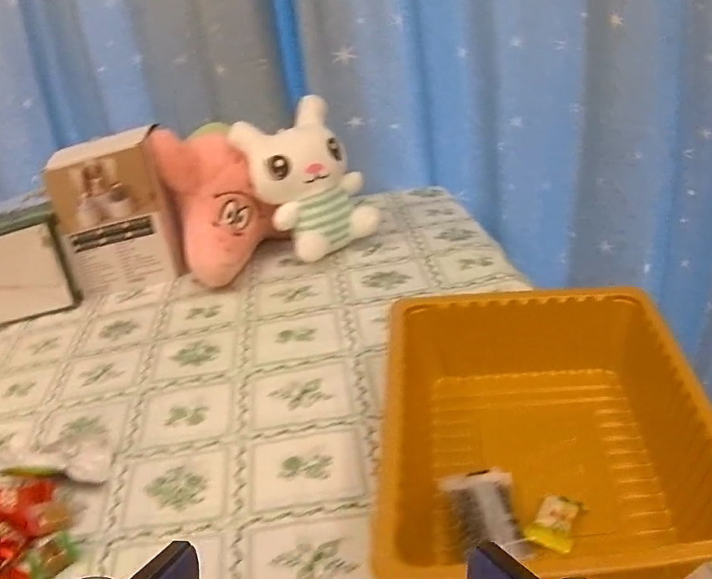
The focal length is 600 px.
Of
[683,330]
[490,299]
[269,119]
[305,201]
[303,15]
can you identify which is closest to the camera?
[490,299]

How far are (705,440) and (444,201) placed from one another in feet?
1.924

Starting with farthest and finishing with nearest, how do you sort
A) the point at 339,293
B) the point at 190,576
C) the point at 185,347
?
1. the point at 339,293
2. the point at 185,347
3. the point at 190,576

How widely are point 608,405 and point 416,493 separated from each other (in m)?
0.195

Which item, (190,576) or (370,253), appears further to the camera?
(370,253)

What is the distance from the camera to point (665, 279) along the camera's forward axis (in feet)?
3.188

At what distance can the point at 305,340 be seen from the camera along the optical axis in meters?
0.578

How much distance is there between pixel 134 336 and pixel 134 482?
22.9cm

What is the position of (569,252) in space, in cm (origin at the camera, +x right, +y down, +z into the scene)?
(36.1, -7.2, 99.9)

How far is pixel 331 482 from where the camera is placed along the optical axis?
415 mm

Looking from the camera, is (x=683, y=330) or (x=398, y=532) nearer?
(x=398, y=532)

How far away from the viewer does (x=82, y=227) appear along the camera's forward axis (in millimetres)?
699

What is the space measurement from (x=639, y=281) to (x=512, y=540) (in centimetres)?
75.0

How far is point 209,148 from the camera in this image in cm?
72.3

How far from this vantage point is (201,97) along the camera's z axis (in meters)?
0.901

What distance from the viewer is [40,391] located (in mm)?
562

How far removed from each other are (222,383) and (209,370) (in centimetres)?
2.6

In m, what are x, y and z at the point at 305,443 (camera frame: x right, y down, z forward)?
(-0.038, 0.116, 0.454)

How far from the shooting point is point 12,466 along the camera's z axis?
17.34 inches

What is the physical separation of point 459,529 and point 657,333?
21.4 centimetres

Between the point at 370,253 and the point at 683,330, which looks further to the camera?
the point at 683,330

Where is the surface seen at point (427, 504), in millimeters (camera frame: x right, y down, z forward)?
(46, 134, 367)

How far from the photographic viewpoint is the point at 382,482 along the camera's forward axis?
32.7cm
